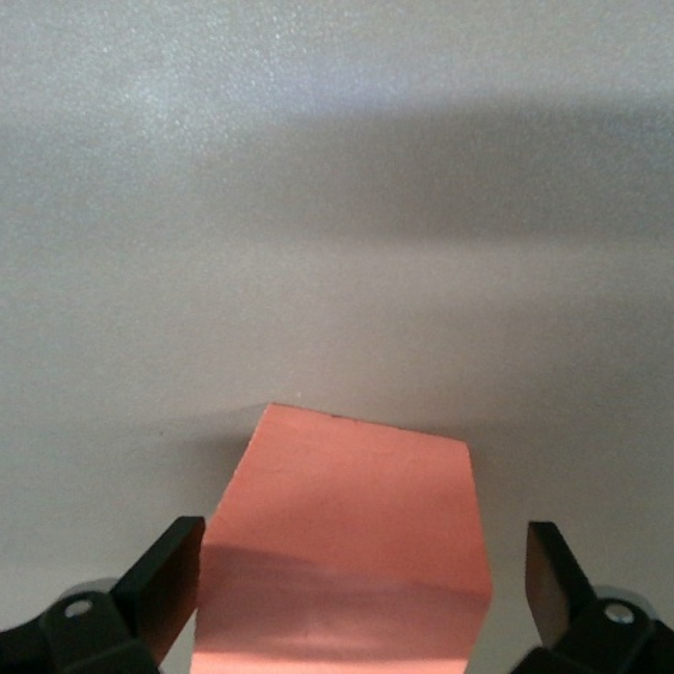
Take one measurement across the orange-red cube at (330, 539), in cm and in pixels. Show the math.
True span ≈ 6.1 cm
Edges: (205, 539), (482, 539)
Apparent span = 482 − 205 = 277 px
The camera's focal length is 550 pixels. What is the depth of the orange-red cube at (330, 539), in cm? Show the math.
Depth = focal length × true span ÷ apparent span = 550 × 6.1 ÷ 277 = 12.1 cm
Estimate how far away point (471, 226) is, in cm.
14.4
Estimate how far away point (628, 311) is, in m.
0.15
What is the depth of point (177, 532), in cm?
13.7
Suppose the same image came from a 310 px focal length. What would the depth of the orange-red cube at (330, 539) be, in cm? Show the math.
Depth = focal length × true span ÷ apparent span = 310 × 6.1 ÷ 277 = 6.8 cm
